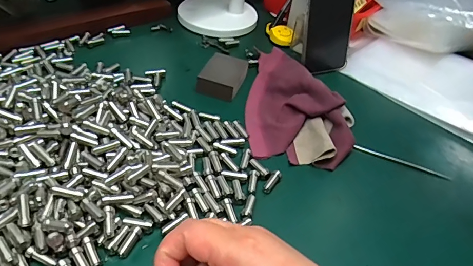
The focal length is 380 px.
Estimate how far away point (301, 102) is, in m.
0.470
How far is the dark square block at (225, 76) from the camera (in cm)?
51.7
